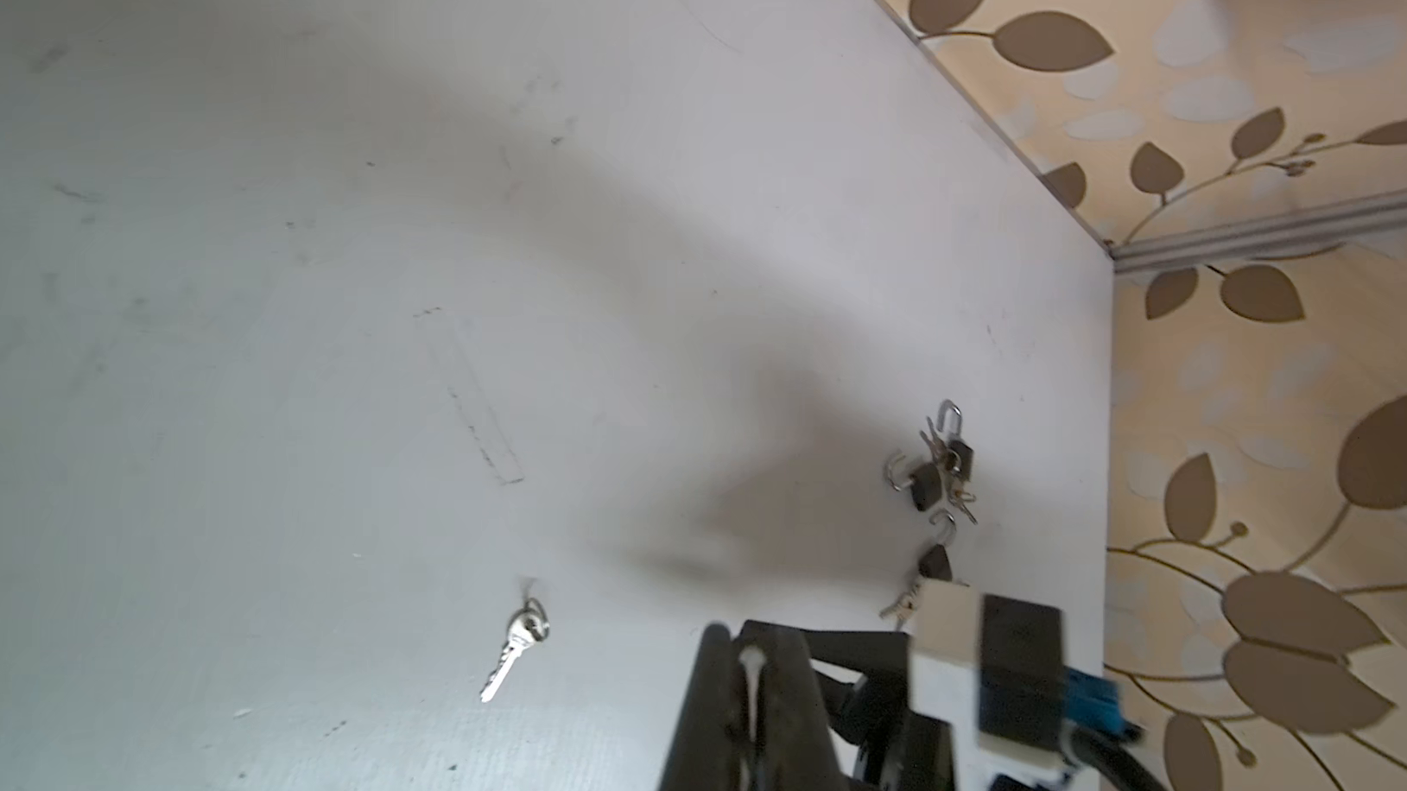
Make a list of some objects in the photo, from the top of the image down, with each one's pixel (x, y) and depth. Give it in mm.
1. black padlock: [925, 488], 495 mm
2. silver key: [529, 627], 293 mm

